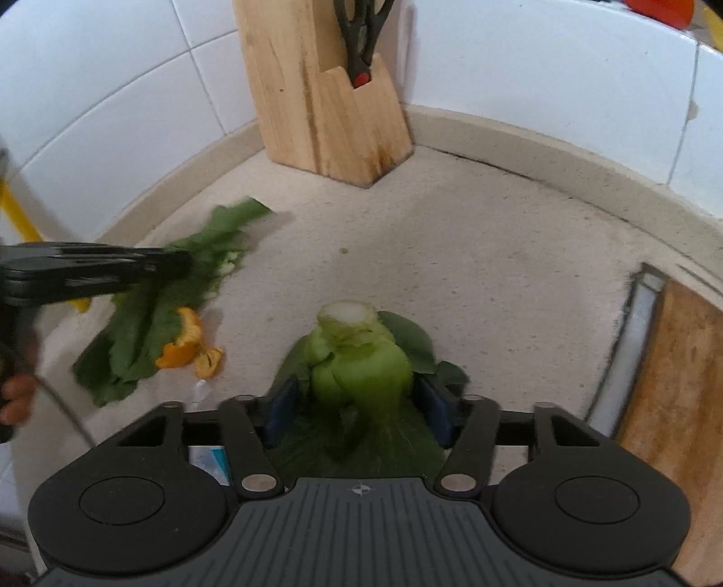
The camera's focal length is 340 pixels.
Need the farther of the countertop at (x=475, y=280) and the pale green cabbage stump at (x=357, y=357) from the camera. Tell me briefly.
The countertop is further away.

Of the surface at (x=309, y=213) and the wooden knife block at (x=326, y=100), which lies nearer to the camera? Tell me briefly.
Closer: the wooden knife block at (x=326, y=100)

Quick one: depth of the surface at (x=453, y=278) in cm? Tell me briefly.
Somewhere near 20.4 cm.

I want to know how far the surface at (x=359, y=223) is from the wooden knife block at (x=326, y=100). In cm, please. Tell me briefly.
Straight line: 10.4 cm.

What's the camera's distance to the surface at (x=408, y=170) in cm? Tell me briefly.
Around 28.6 cm.

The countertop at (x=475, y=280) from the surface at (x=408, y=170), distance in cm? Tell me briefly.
Roughly 14.1 cm in a straight line.

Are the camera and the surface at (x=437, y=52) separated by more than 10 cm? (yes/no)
yes

